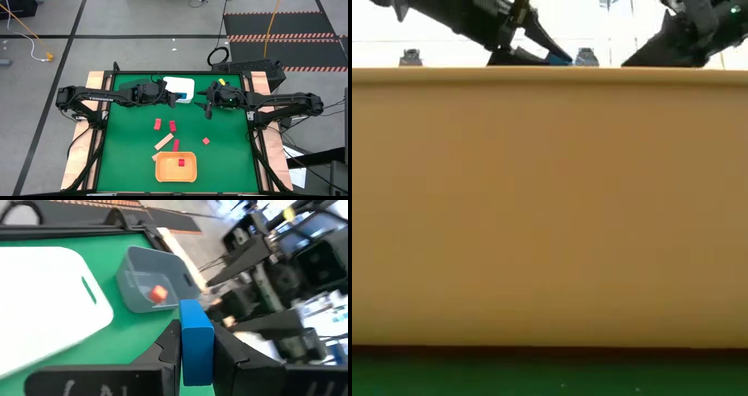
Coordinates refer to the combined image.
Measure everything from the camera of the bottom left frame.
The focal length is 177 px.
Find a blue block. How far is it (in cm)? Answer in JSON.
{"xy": [195, 342], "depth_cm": 7.5}
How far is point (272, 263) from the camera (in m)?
0.21
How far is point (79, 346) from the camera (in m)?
0.28
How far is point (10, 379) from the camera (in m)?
0.21
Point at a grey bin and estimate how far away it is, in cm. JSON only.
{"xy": [164, 271], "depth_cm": 50.5}
